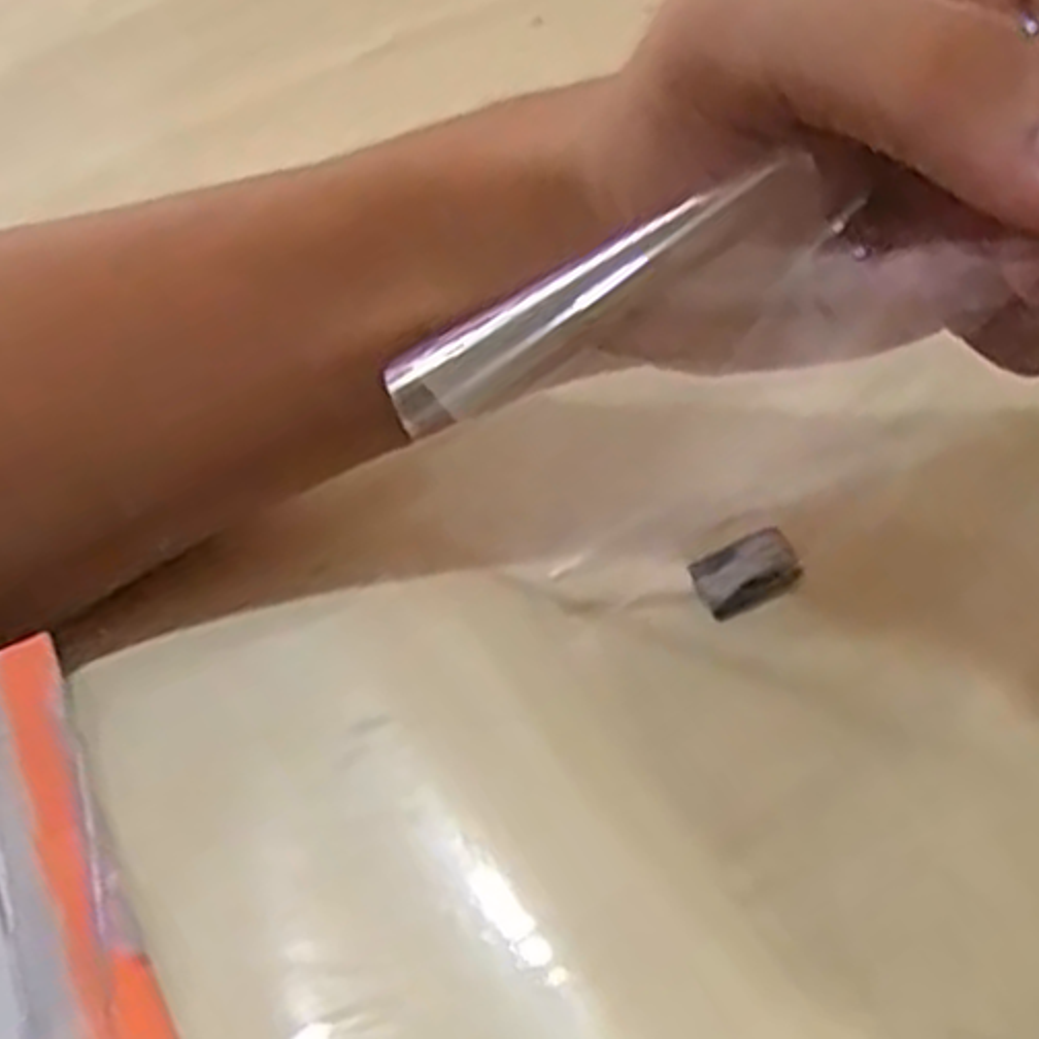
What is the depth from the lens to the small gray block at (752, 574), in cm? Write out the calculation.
Edges: (697, 597), (794, 550)
Actual span across the line of sight ≈ 2.3 cm
Span in the image = sqrt((794 - 697)^2 + (597 - 550)^2) = 108 px
Focal length ≈ 1500 px
Distance from the camera = focal length * actual span / span in the image = 1500 * 2.3 / 108 = 31.9 cm
